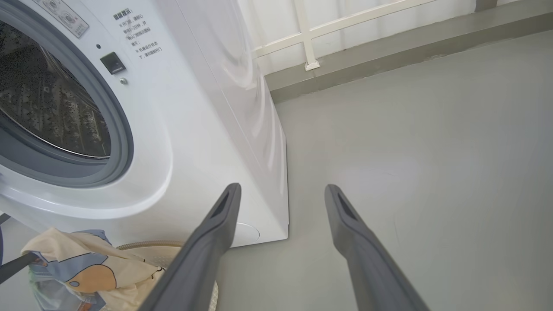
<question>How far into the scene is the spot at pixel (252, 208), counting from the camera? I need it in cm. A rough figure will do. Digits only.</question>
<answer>39</answer>
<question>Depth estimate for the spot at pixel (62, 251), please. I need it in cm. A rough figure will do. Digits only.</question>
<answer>29</answer>
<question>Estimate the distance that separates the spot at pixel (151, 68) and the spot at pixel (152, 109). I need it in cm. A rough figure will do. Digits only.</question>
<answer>7</answer>
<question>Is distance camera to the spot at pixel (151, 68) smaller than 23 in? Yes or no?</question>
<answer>Yes</answer>
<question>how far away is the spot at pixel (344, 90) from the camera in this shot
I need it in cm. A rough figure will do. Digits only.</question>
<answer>93</answer>
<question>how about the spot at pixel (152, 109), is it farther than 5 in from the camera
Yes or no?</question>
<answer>Yes</answer>
